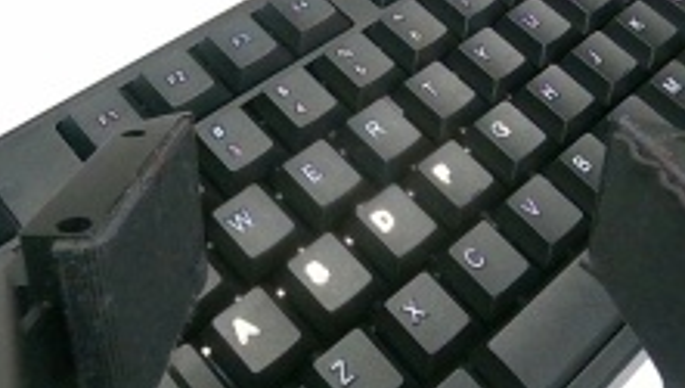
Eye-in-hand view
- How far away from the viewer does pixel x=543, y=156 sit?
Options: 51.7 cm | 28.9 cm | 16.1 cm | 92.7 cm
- 16.1 cm
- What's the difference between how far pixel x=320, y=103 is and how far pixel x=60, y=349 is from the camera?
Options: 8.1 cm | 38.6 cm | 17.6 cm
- 8.1 cm
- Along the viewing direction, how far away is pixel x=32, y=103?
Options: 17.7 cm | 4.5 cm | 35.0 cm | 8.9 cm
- 17.7 cm
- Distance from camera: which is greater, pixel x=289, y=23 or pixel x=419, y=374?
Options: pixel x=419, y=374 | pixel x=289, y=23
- pixel x=289, y=23
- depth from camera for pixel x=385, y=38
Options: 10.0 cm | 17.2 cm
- 17.2 cm
